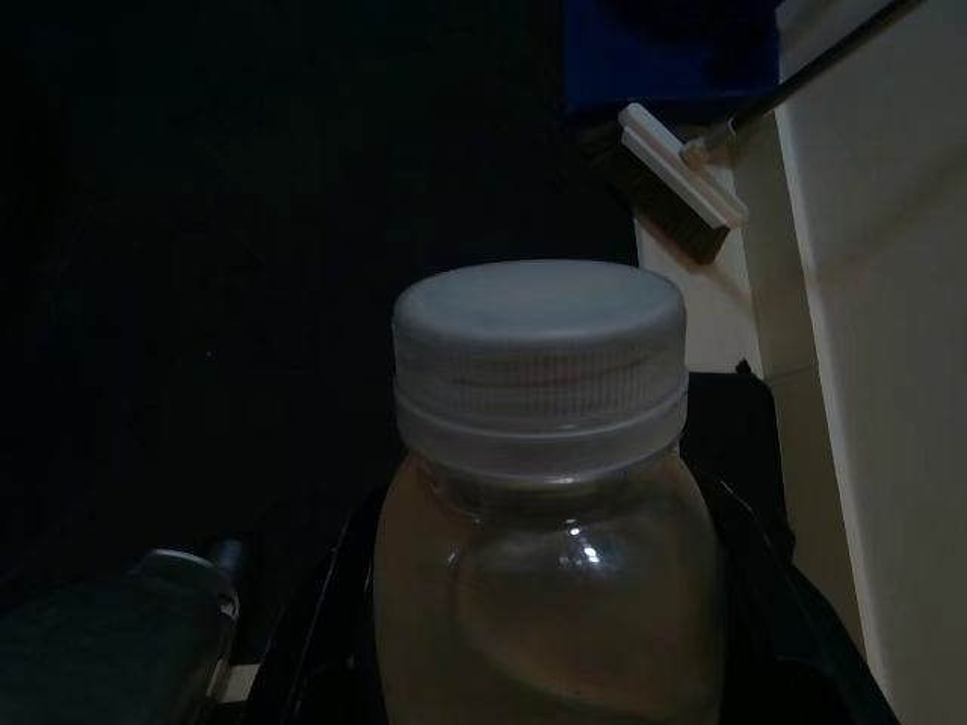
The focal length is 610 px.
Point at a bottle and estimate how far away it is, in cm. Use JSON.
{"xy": [549, 589], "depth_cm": 6.4}
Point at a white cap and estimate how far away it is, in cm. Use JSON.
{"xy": [541, 370], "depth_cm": 6.1}
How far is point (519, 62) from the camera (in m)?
0.434
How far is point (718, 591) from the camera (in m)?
0.072
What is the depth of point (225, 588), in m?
0.283
